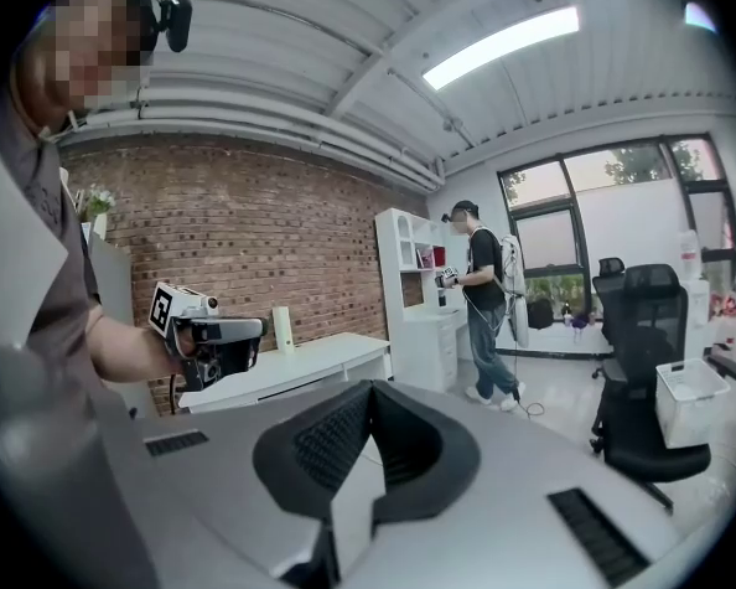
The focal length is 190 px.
Prompt: How far into the scene is the spot at <311, 263>, counting from the camera?
A) 5 ft B) 11 ft C) 3 ft
Response: A

Prompt: How far into the scene is the spot at <418, 223>, counting from the camera?
A) 7 ft B) 4 ft
Response: A

Prompt: How far into the scene is the spot at <446, 189>, counting from the camera?
A) 8 ft B) 5 ft C) 27 ft D) 15 ft
Response: A

Prompt: How far into the scene is the spot at <472, 316>, counting from the camera?
A) 21 ft B) 7 ft C) 12 ft D) 4 ft
Response: D

Prompt: How far into the scene is the spot at <367, 165>, counting from the camera?
A) 3 ft B) 2 ft C) 6 ft
Response: C

Prompt: How far into the scene is the spot at <342, 265>, counting from the camera?
A) 6 ft B) 2 ft C) 3 ft D) 1 ft
Response: A

Prompt: Between the spot at <367, 165> and the spot at <472, 316>, what's the distance?
A) 3 ft B) 6 ft
Response: B

